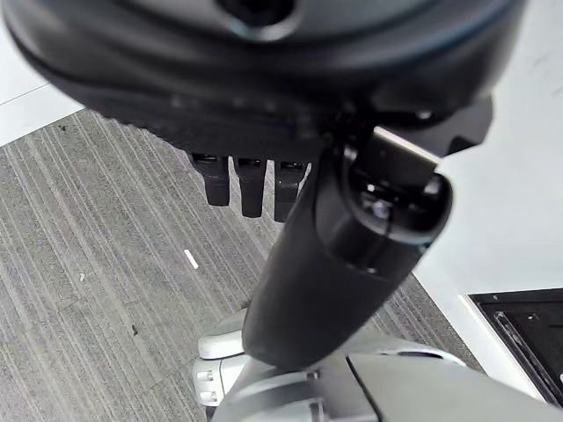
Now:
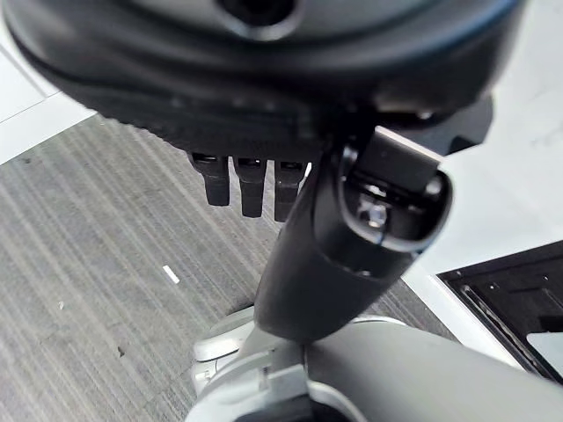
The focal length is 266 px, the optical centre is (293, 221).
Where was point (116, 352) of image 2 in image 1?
[130, 331]
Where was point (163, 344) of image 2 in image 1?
[176, 328]
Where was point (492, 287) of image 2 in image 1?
[530, 317]
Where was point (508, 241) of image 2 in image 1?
[562, 273]
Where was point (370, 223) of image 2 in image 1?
moved
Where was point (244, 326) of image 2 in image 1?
hidden
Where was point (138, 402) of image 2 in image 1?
[147, 382]
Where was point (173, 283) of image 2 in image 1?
[192, 268]
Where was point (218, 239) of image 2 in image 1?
[241, 229]
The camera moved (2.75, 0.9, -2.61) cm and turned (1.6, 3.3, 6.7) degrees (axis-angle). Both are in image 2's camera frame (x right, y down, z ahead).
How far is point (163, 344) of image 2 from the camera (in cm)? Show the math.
Same point in image 1: (176, 328)
Lens distortion: small
With the camera's turn undone = (176, 328) rotated by (-1.6, -3.3, -6.7) degrees = (170, 354)
Shift in y = 354 − 344 = 10 px
Pixels from centre = 354 − 221 = 133 px
Depth = (focal length × move down − pixels from centre × move ahead) ÷ shift = (266 × 0.9 − 133 × (-2.61)) ÷ 10 = (239.4 − (-347.13)) ÷ 10 = 586.53 ÷ 10 = 58.7 cm
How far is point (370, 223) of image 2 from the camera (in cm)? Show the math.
Same point in image 1: it moved, so can't triangulate
Estimated depth ≈ 5.3 cm
